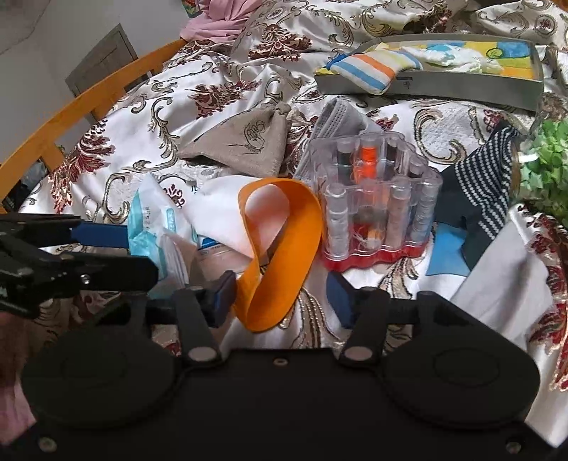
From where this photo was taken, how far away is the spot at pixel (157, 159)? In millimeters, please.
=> 348 mm
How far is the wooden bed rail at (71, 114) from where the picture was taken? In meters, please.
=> 0.539 m
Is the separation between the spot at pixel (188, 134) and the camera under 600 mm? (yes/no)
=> yes
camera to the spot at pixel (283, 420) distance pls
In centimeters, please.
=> 3.7 cm
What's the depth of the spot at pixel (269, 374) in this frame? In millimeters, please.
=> 50 mm
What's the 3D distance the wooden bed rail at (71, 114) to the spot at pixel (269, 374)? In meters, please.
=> 0.880 m
